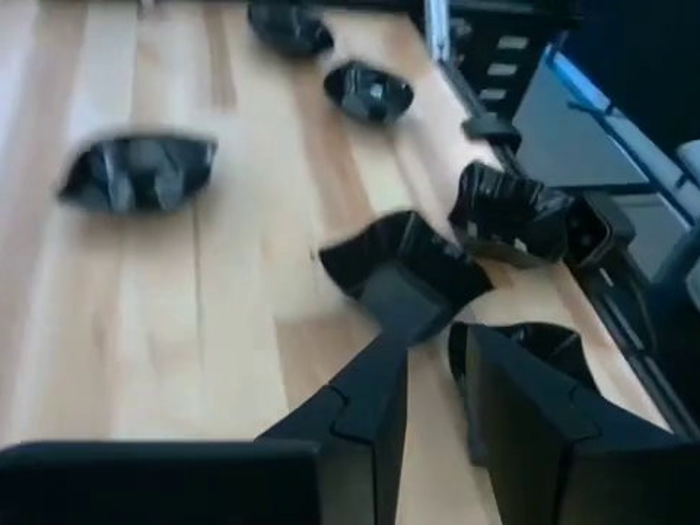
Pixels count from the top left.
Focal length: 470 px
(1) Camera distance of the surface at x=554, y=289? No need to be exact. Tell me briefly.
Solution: Maybe 34 centimetres.
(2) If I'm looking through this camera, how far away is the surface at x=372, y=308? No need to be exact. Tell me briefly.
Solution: Roughly 31 centimetres from the viewpoint.
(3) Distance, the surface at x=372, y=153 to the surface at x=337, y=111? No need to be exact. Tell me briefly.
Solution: ~7 centimetres
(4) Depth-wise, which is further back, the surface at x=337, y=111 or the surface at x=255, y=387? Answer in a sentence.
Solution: The surface at x=337, y=111 lies farther out.
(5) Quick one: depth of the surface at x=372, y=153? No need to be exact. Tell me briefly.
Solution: 42 centimetres.
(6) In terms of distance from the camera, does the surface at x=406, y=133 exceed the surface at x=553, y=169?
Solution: no
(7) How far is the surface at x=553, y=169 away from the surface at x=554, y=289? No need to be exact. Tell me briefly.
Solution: Just about 187 centimetres.
